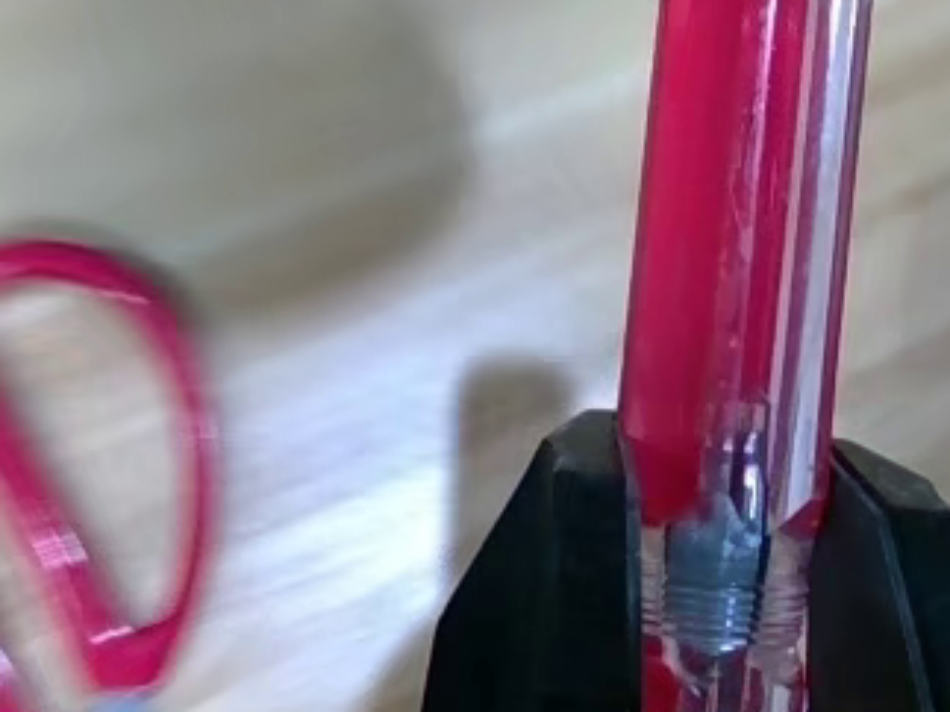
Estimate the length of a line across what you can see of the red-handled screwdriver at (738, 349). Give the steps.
Physical size ≈ 2.3 cm
Edge pixels: (628, 340), (833, 358)
Size in the image = sqrt((833 - 628)^2 + (358 - 340)^2) = 206 px
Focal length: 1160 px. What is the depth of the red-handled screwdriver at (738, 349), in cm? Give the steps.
Depth = focal length * physical size / size in the image = 1160 * 2.3 / 206 = 13.0 cm
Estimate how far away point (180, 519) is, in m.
0.22
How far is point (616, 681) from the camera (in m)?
0.09
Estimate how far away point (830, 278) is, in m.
0.12
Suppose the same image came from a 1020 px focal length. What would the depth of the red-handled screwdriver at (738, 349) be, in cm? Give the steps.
Depth = focal length * physical size / size in the image = 1020 * 2.3 / 206 = 11.4 cm
